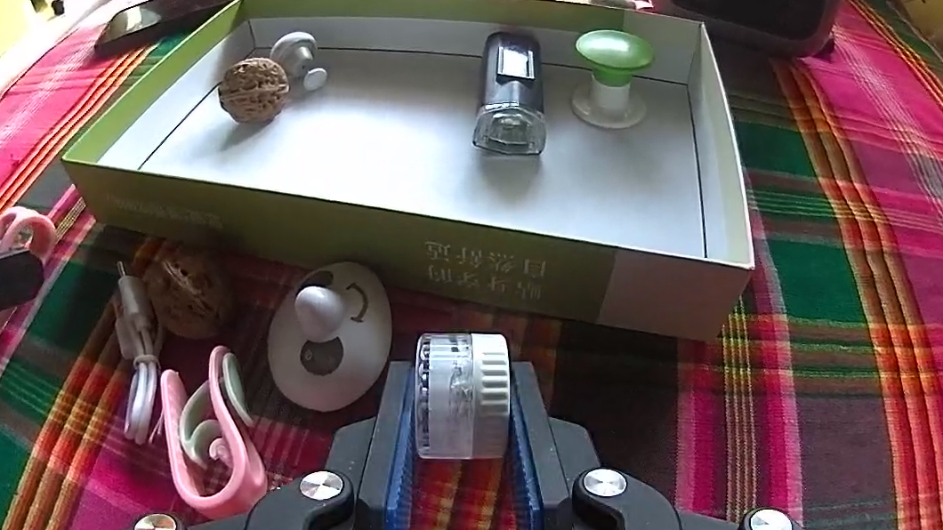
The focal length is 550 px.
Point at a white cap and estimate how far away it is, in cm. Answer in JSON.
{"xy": [463, 397], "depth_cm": 10.3}
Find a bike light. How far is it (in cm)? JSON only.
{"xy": [510, 91], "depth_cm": 20.4}
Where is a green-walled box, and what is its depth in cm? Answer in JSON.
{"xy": [423, 260], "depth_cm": 15.4}
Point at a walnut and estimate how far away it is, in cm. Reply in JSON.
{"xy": [254, 88], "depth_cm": 22.1}
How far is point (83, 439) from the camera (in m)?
0.138
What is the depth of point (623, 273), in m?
0.137
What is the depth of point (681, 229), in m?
0.181
